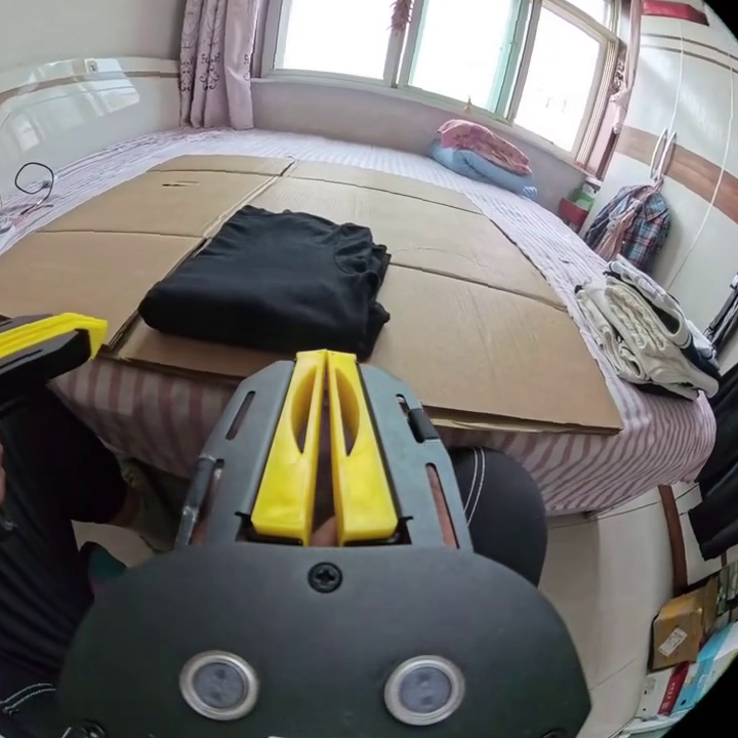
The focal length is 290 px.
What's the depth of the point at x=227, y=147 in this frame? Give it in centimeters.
107.2 centimeters.
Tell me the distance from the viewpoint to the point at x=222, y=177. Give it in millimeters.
678 millimeters.
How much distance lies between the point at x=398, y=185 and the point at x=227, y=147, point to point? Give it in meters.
0.965 meters.
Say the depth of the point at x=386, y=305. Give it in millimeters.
391 millimeters.
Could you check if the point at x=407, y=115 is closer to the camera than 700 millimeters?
Nope.
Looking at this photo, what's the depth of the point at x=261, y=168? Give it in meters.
0.794 meters.
